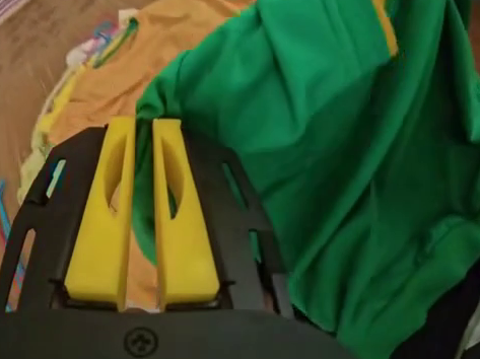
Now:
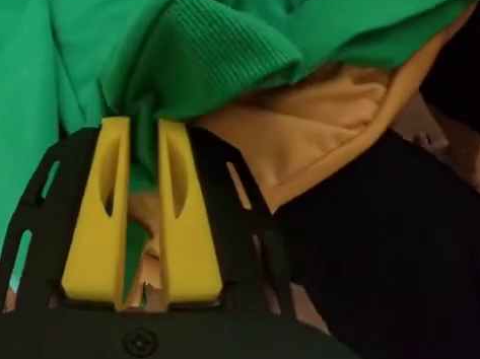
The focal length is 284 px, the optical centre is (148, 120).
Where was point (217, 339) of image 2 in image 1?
on the gripper
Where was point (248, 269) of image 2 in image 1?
on the gripper
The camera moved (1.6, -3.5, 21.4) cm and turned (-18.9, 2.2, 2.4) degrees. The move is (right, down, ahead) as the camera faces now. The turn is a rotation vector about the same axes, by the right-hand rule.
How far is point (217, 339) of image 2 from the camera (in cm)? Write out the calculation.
Match in image 1: it moves with the camera, so can't triangulate
Depth by eye ≈ 4.5 cm
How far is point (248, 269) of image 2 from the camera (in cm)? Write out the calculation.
Match in image 1: it moves with the camera, so can't triangulate
Depth by eye ≈ 6.5 cm
